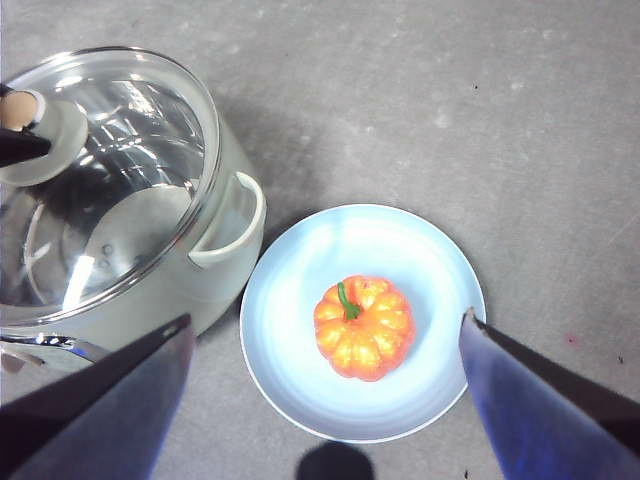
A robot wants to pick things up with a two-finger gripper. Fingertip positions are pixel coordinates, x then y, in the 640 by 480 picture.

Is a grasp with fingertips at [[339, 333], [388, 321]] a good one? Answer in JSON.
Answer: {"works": false, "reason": "too_narrow"}

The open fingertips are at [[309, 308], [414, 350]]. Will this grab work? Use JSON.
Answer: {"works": true}

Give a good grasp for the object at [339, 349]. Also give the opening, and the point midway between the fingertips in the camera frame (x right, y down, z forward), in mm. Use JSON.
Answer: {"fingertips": [[307, 342], [421, 311]], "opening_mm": 90, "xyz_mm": [27, 68, 343]}

